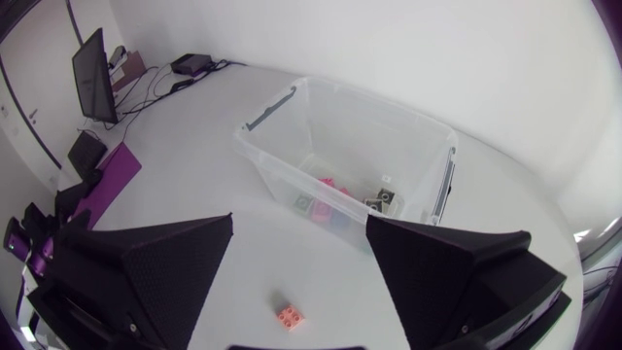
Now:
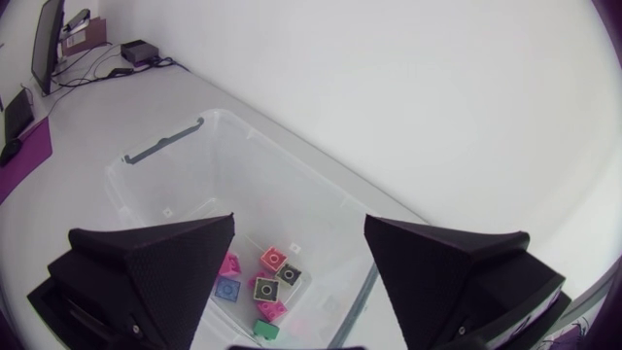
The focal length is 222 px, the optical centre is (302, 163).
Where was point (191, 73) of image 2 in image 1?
[250, 66]
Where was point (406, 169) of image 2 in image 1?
[460, 101]
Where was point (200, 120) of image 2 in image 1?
[293, 88]
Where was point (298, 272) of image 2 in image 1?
[392, 194]
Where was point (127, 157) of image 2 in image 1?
[247, 124]
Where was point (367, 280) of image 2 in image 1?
[448, 170]
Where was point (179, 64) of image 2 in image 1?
[235, 62]
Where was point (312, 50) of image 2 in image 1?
[354, 19]
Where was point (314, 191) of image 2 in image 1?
[394, 118]
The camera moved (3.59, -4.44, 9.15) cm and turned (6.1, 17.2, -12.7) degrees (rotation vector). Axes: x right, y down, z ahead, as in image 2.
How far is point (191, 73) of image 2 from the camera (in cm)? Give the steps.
In image 1: (250, 66)
Lens distortion: too large to triangulate
Estimated depth ≈ 69.5 cm
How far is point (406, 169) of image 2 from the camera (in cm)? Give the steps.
In image 1: (460, 101)
Lens distortion: too large to triangulate
Estimated depth ≈ 48.3 cm
